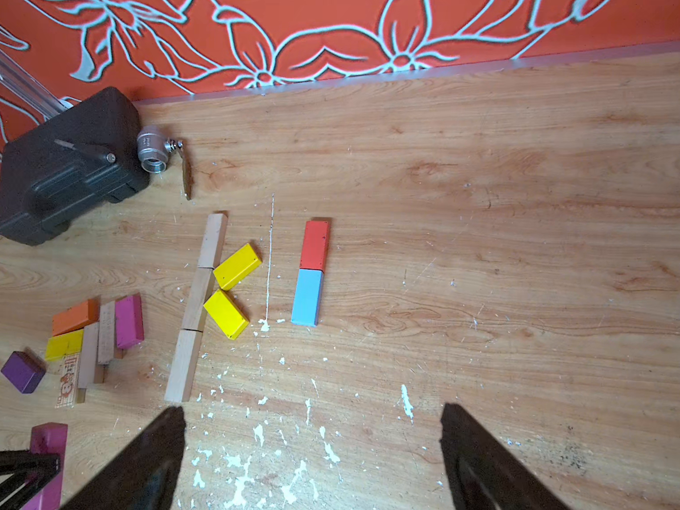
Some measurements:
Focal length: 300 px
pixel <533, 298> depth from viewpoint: 33.1 cm
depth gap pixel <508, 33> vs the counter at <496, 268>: 9.0 cm
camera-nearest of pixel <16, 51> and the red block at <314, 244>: The red block at <314, 244>
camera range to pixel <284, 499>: 29.8 cm
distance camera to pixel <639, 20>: 41.2 cm
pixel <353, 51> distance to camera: 47.3 cm
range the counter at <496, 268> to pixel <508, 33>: 32.1 cm
